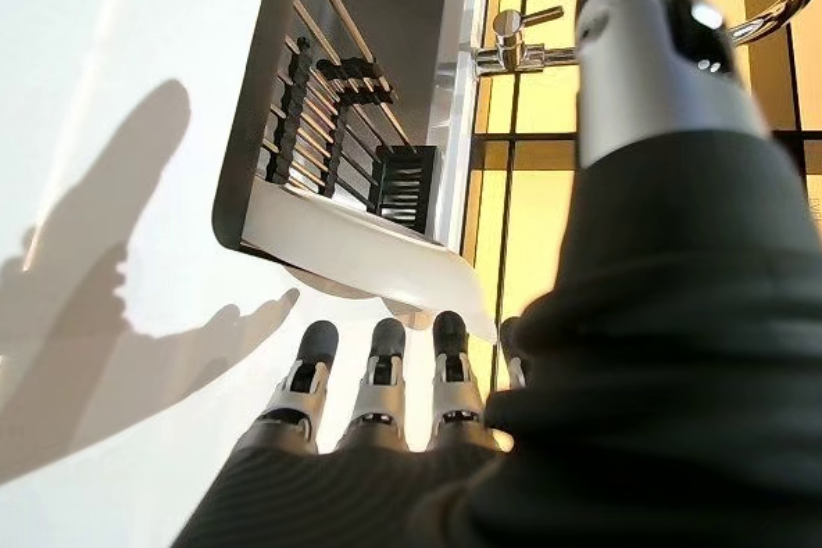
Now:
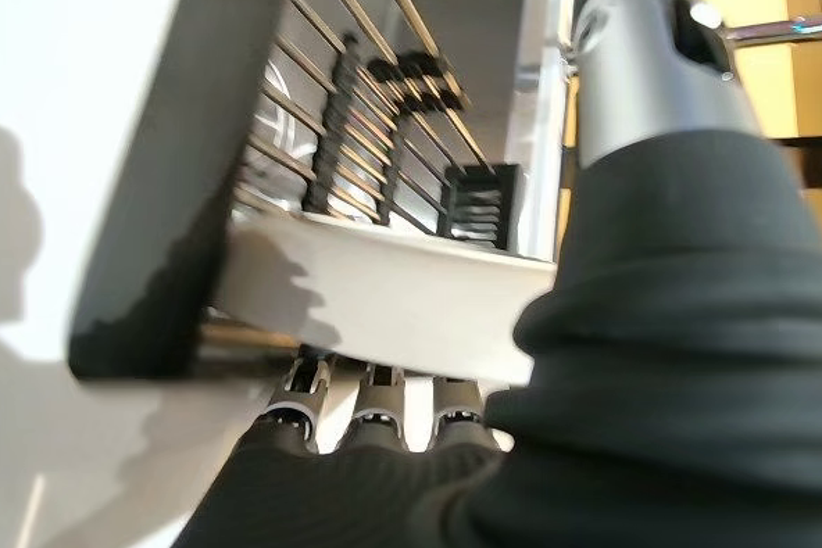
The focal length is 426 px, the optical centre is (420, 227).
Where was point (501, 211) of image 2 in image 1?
[423, 185]
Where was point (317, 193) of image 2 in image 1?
[280, 164]
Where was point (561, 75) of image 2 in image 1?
[472, 74]
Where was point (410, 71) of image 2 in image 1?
[351, 71]
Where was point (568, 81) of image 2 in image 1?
[477, 79]
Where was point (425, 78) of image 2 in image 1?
[363, 78]
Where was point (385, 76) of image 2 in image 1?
[331, 75]
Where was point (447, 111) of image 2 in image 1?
[380, 104]
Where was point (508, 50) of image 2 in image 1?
[431, 52]
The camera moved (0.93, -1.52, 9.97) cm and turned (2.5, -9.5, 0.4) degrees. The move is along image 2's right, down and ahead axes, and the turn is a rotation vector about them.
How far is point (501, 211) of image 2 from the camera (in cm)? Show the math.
In image 1: (423, 185)
Lens distortion: small
Without the rotation = (423, 185) rotated by (-2.5, 9.5, -0.4) degrees = (494, 203)
Parallax in y = 203 - 211 = -8 px, too small to triangulate
Depth ≈ 44.5 cm
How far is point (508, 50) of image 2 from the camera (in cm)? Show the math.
In image 1: (431, 52)
Lens distortion: small
Without the rotation = (431, 52) rotated by (-2.5, 9.5, -0.4) degrees = (501, 70)
Parallax in y = 70 - 50 = 20 px
Pixels from centre = 70 - 227 = -157 px
Depth = (focal length × move down - pixels from centre × move ahead) / parallax = (426 × (-1.52) - (-157) × 9.97) / 20 = (-647.52 - (-1565.29)) / 20 = 917.77 / 20 = 45.9 cm
